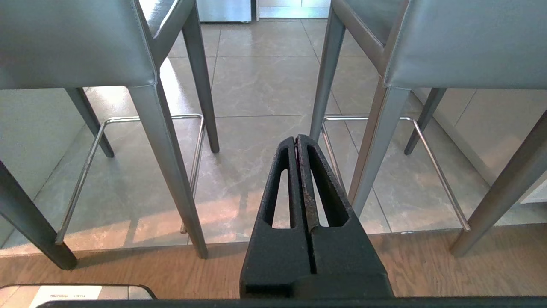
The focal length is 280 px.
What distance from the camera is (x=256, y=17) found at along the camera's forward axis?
210.9cm

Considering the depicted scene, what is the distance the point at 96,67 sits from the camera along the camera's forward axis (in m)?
0.370

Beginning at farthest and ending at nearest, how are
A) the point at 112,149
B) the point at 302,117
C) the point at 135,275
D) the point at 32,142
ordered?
the point at 302,117 → the point at 112,149 → the point at 32,142 → the point at 135,275

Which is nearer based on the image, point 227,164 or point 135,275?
point 135,275

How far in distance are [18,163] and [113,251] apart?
0.416 meters

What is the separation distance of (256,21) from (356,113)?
4.272ft

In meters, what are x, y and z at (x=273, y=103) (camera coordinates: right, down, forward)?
(-0.020, -0.248, 1.349)

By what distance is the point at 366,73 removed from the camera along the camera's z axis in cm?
160.2

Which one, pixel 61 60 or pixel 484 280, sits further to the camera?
pixel 484 280

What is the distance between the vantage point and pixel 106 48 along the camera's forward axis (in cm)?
35.2

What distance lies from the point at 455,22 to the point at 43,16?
0.506 metres

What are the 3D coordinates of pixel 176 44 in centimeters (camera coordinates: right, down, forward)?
(-67.2, -73.1, 181.8)

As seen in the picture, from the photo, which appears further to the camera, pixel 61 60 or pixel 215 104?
pixel 215 104

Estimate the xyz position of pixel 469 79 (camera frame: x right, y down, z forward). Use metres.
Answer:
(0.290, -0.114, 0.416)

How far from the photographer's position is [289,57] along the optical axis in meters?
1.709

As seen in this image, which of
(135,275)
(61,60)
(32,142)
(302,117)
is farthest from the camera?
(302,117)

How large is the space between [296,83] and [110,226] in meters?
1.083

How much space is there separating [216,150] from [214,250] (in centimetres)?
40.4

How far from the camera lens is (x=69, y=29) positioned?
1.086ft

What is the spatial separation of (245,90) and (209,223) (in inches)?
30.94

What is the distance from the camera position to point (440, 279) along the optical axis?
2.480ft

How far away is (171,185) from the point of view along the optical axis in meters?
0.552

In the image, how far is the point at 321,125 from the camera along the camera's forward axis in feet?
3.200
